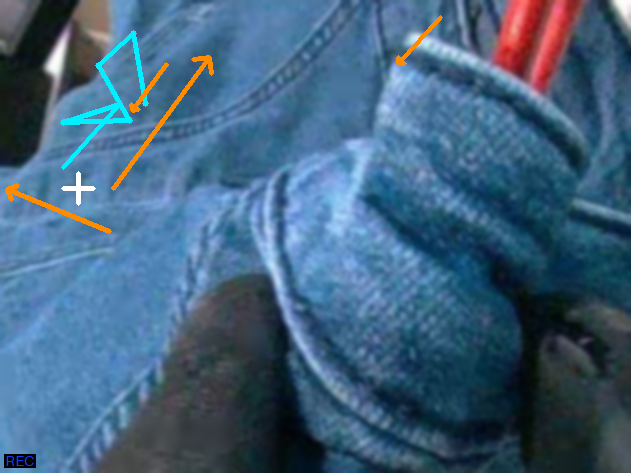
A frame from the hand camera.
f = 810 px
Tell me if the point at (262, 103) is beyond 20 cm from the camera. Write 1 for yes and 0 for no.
1
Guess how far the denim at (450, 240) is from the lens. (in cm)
7.6
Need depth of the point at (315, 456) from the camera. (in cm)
7.6
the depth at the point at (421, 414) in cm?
7.6
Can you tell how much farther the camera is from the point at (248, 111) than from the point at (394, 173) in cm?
21.0
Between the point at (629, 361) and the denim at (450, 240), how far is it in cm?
2.0
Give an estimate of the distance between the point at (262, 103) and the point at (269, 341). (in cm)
21.2
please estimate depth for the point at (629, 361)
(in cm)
7.2
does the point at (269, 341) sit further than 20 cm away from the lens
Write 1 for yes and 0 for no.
0
